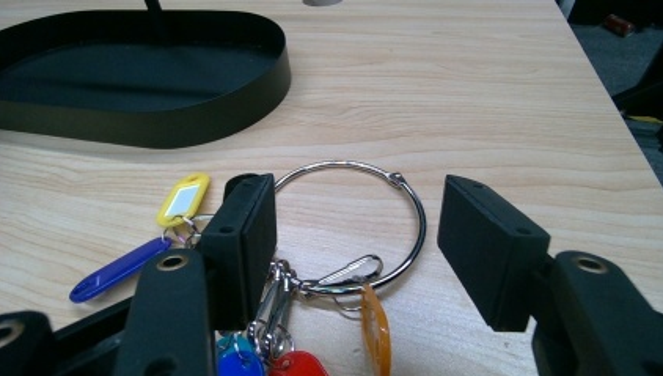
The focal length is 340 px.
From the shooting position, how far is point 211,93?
26.9 centimetres

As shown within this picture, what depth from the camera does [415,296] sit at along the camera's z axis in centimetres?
14.6

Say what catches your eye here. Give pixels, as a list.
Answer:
- large metal ring (407, 228)

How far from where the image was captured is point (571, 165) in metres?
0.191

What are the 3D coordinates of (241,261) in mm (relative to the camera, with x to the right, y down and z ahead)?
(-19, 16, 72)

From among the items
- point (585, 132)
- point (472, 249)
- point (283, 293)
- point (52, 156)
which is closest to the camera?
point (472, 249)

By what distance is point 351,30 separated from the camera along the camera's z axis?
0.337 metres

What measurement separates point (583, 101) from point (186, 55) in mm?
326

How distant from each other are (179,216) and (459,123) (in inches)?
7.01

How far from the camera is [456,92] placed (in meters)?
0.249

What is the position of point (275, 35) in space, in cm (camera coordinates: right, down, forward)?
(-4.7, -12.7, 28.4)

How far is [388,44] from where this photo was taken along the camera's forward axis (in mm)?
310

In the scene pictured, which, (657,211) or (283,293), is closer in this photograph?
(283,293)

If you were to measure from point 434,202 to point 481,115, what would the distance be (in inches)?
3.44

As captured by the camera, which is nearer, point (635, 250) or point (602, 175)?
point (635, 250)

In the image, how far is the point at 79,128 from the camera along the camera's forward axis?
0.759 ft

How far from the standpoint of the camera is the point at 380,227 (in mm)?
172

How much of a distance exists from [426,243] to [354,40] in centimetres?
23.1
